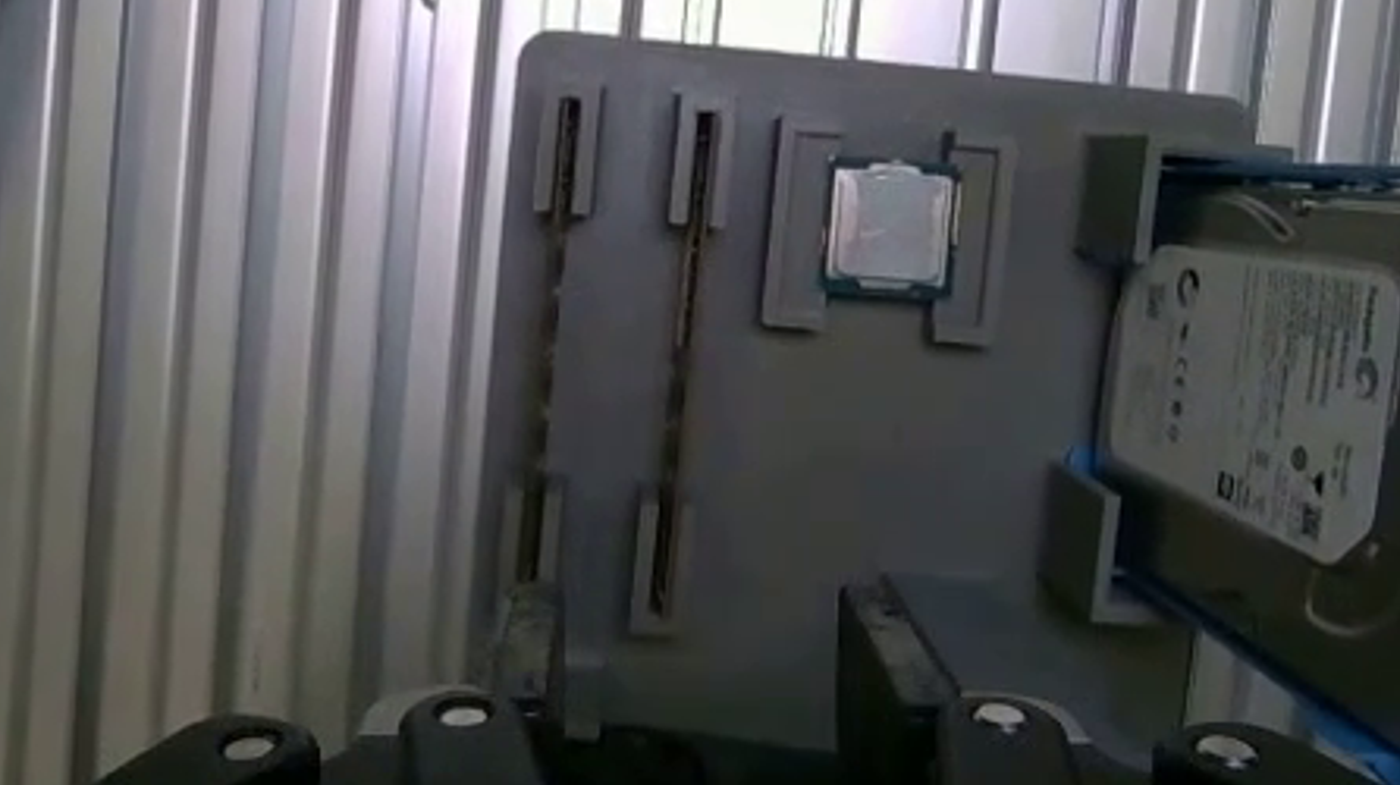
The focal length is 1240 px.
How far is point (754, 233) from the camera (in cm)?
34.5
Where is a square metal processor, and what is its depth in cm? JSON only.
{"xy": [886, 233], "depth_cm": 33.5}
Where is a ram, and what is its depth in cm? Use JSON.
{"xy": [682, 365], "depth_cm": 34.5}
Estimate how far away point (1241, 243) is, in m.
0.281
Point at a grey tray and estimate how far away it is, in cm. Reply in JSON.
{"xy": [861, 472], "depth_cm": 35.0}
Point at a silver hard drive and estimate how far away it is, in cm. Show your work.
Location: (1297, 378)
Edge pixels: (1331, 694), (1363, 196)
Size in the image = √((1363 - 1331)² + (694 - 196)²) = 499 px
Physical size ≈ 9.7 cm
Distance from the camera = focal length · physical size / size in the image = 1240 · 9.7 / 499 = 24.1 cm
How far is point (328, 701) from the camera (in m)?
0.358
